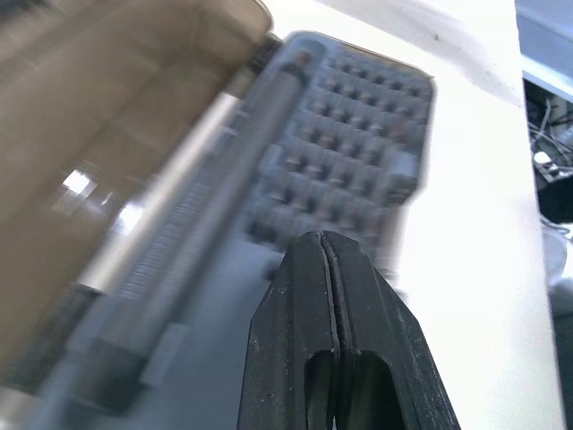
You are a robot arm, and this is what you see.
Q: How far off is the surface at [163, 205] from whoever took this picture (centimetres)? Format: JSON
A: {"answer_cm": 12.4}
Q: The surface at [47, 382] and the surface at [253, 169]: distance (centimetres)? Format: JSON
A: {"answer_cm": 9.1}
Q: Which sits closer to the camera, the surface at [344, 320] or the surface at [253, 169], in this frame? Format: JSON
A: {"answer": "surface at [344, 320]"}
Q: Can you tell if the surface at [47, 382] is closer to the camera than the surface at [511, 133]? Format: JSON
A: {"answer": true}
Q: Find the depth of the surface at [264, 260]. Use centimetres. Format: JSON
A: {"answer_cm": 11.9}
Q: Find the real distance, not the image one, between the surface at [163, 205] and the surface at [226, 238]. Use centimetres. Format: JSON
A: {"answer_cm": 2.6}
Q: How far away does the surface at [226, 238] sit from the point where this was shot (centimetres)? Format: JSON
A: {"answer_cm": 12.0}
